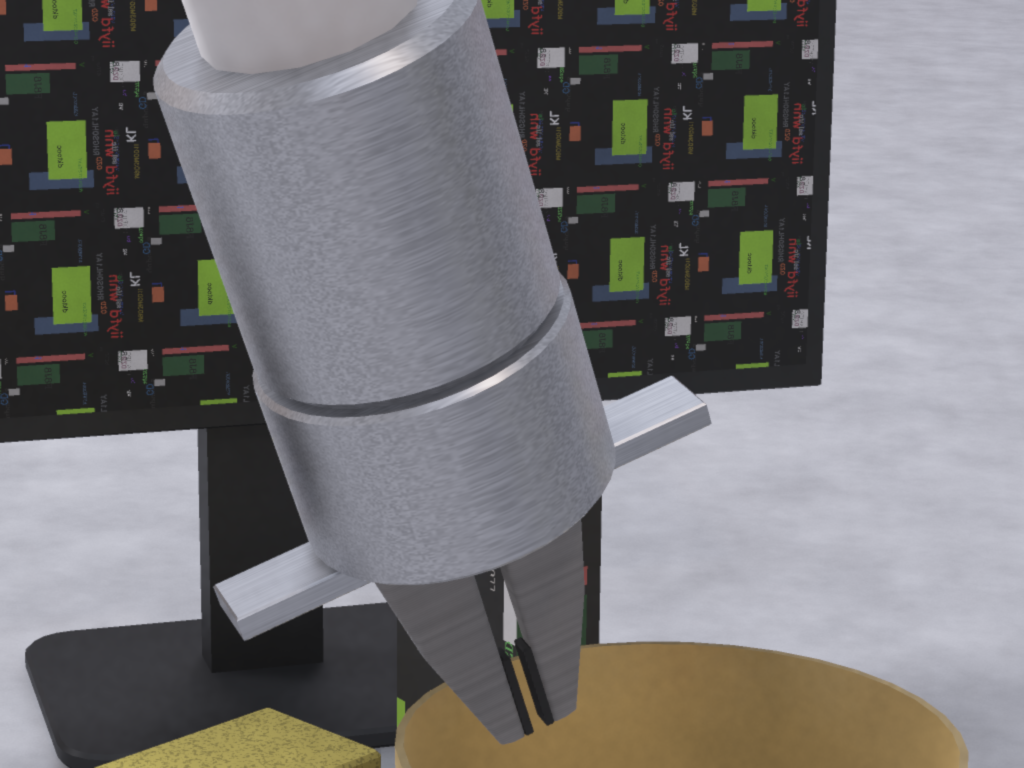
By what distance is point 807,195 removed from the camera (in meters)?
1.32

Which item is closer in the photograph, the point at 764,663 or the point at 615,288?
the point at 764,663

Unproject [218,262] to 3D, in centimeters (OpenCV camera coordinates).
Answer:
(-5.9, -2.4, 54.4)

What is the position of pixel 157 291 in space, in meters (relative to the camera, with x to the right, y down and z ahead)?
(-0.162, -0.042, 1.238)

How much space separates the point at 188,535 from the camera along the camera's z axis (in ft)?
5.06

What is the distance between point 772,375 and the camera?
4.393ft

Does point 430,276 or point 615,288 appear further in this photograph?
point 615,288

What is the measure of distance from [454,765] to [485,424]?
1.596ft

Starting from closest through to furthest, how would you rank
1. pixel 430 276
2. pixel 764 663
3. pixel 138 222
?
pixel 430 276
pixel 764 663
pixel 138 222

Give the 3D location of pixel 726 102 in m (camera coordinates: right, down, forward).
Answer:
(0.102, -0.134, 1.296)

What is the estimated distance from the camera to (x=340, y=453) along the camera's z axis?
0.55 metres

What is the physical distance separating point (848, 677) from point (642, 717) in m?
0.09

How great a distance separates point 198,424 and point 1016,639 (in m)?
0.44

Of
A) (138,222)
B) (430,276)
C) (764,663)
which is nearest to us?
(430,276)

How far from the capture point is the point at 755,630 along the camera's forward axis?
1397 millimetres

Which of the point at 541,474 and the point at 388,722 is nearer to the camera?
the point at 541,474

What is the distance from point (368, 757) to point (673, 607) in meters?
0.34

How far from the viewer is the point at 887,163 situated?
2737 mm

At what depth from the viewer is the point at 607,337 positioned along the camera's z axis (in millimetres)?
1308

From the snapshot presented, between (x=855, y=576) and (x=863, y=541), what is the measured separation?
0.06 m

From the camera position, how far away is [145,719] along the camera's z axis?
1.24 meters

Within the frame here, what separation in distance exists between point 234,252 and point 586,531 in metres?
0.54

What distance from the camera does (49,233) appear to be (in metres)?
1.22
